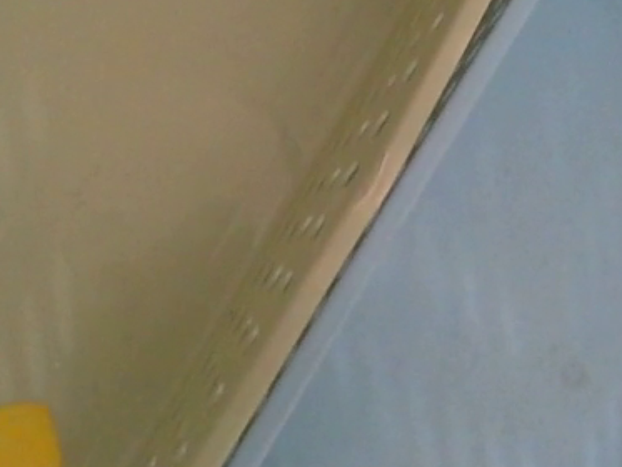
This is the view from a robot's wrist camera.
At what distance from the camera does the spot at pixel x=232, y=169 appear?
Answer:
The camera is 22.0 cm from the spot at pixel x=232, y=169.
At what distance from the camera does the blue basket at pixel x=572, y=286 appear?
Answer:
The camera is 23.2 cm from the blue basket at pixel x=572, y=286.
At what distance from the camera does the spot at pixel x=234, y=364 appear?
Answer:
The camera is 15.4 cm from the spot at pixel x=234, y=364.
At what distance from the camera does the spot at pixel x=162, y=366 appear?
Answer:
The camera is 21.5 cm from the spot at pixel x=162, y=366.
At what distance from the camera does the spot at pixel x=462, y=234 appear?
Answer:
The camera is 22.7 cm from the spot at pixel x=462, y=234.
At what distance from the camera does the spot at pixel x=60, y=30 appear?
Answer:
The camera is 21.2 cm from the spot at pixel x=60, y=30.
